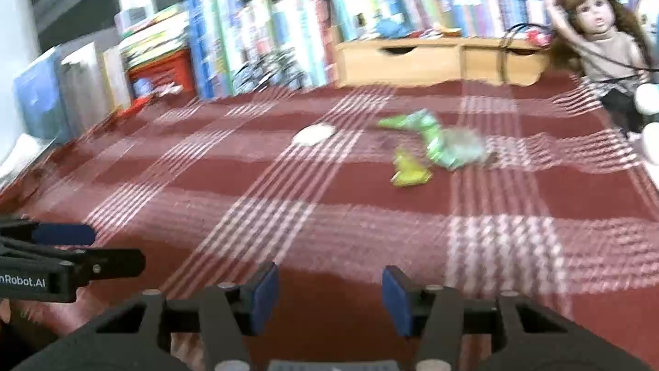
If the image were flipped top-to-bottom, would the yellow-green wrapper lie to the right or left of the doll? Left.
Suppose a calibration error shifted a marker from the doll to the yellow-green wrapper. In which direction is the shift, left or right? Left.
